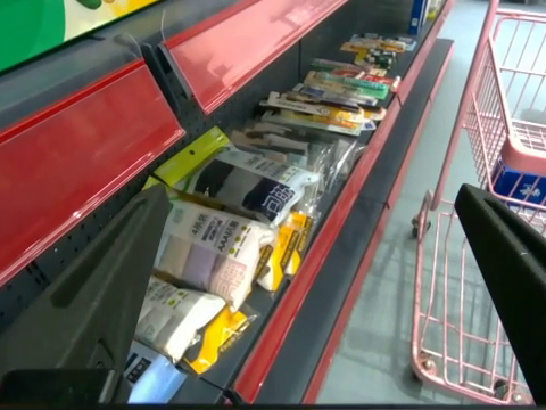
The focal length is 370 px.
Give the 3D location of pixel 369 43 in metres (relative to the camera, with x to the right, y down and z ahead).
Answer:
(0.321, -0.531, 1.237)

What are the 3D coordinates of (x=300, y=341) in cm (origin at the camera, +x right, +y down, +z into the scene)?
(7.0, 32.8, 90.0)

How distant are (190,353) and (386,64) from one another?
3.266ft

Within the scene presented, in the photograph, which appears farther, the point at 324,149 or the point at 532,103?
the point at 532,103

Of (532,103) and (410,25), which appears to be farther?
(532,103)

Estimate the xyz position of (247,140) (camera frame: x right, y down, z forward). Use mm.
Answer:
(-50, -133, 792)

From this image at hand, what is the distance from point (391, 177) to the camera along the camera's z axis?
128.1cm

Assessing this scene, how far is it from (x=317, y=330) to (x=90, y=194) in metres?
0.843

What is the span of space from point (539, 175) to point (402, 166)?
0.830 meters

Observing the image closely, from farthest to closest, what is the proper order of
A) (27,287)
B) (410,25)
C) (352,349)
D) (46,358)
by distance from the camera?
(410,25) > (352,349) > (27,287) > (46,358)

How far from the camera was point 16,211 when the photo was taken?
135 millimetres

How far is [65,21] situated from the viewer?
6.98 inches

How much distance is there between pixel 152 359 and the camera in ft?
1.473

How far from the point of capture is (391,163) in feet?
4.363

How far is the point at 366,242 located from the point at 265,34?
92.2cm

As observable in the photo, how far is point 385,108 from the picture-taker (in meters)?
0.954

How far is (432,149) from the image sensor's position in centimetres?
158.5

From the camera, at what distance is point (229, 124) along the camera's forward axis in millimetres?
804

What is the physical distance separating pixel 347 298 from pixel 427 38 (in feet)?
3.006

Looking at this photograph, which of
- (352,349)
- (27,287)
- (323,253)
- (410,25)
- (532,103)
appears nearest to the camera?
(27,287)

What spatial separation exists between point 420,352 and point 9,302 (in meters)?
0.833

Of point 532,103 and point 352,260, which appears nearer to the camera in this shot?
point 352,260

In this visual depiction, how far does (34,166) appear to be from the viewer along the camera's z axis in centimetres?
14.0
